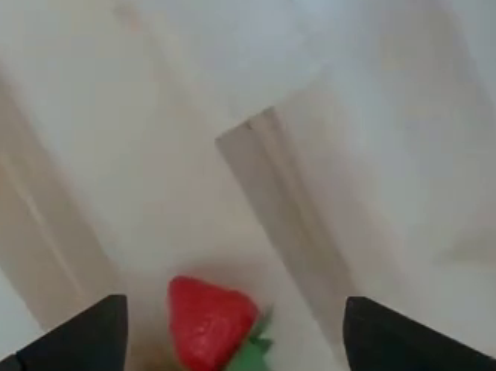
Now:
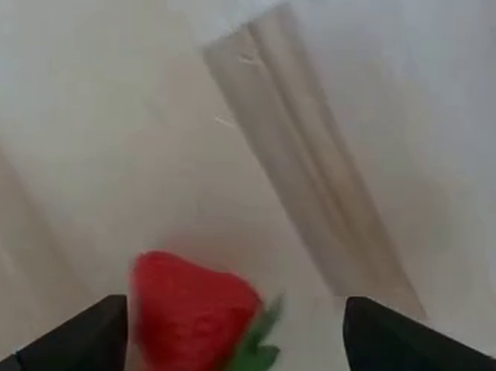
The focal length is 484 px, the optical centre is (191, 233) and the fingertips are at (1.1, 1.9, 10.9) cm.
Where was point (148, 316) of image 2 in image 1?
[184, 318]
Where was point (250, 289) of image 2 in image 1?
[252, 301]
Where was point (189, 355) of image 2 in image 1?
[214, 342]
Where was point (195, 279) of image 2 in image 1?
[215, 293]
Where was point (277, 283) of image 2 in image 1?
[269, 295]
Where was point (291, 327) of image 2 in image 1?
[279, 325]
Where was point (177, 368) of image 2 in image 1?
[202, 354]
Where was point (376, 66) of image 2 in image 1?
[333, 148]
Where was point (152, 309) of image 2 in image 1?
[187, 313]
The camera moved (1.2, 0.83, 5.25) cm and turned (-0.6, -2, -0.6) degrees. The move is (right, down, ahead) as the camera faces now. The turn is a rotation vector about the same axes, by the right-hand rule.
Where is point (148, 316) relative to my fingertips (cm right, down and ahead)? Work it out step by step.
Match in image 1: (184, 318)
Lens distortion: small
With the camera's turn undone = (184, 318) rotated by (0.6, 2, 0.6) degrees = (200, 313)
Shift in x = 200 - 148 = 52 px
Pixels from centre = 200 - 191 = 9 px
Depth = (focal length · move right - pixels from centre · move ahead) / shift = (484 · 1.2 - 9 · 5.25) / 52 = (580.8 - 47.25) / 52 = 533.55 / 52 = 10.3 cm
Right of the camera = (x - centre x) · depth / focal length = (148 - 191) · 10.3 / 484 = -0.9 cm
Down from the camera = (y - centre y) · depth / focal length = (316 - 233) · 10.3 / 484 = 1.8 cm
From the fingertips = (right, down, depth) - fingertips = (-0.9, 1.8, 10.3) - (1.1, 1.9, 10.9) = (-2.0, -0.1, -0.6) cm
Would closing now pinch that exact spot? yes
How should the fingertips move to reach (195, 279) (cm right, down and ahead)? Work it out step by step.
Match in image 1: (215, 293)
Lens distortion: small
With the camera's turn undone = (215, 293) rotated by (0.6, 2, 0.6) degrees = (231, 288)
Shift in x = 231 - 195 = 36 px
Pixels from centre = 231 - 191 = 40 px
Depth = (focal length · move right - pixels from centre · move ahead) / shift = (484 · 1.2 - 40 · 5.25) / 36 = (580.8 - 210) / 36 = 370.8 / 36 = 10.3 cm
Right of the camera = (x - centre x) · depth / focal length = (195 - 191) · 10.3 / 484 = 0.1 cm
Down from the camera = (y - centre y) · depth / focal length = (279 - 233) · 10.3 / 484 = 1.0 cm
From the fingertips = (right, down, depth) - fingertips = (0.1, 1.0, 10.3) - (1.1, 1.9, 10.9) = (-1.0, -0.9, -0.6) cm
Would closing now pinch that exact spot? maybe
